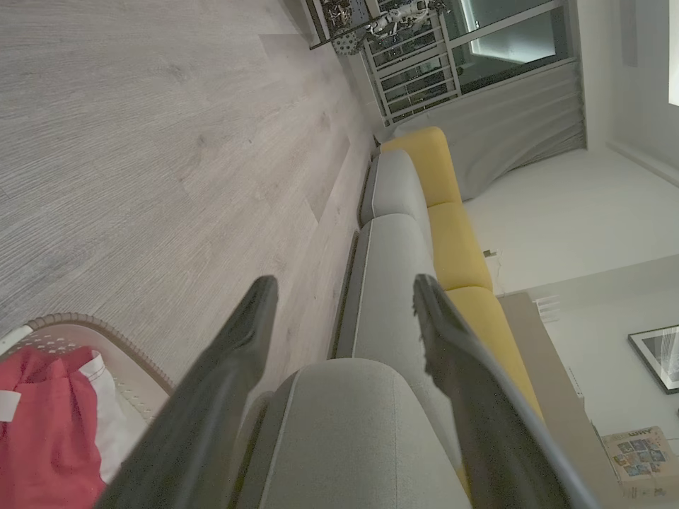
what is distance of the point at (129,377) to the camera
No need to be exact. 42 cm
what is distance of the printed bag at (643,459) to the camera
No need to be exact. 136 cm
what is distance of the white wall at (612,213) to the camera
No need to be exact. 252 cm
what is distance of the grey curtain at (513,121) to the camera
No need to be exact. 336 cm
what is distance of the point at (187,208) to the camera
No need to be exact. 75 cm
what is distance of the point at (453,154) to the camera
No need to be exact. 350 cm
